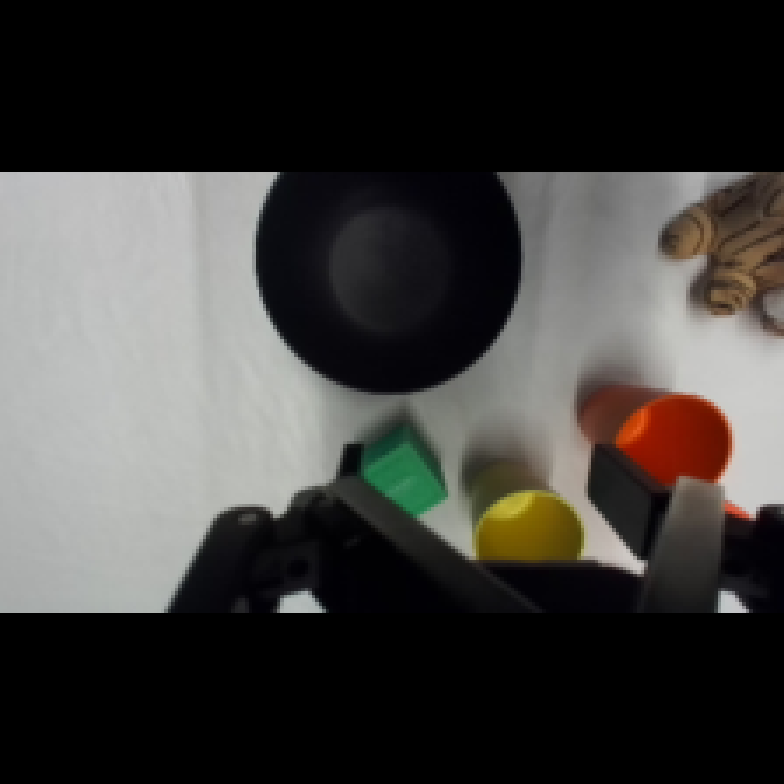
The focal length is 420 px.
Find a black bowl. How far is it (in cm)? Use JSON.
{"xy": [376, 281], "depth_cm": 33.6}
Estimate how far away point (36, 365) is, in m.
0.358
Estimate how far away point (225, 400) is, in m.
0.363
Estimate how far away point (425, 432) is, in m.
0.367
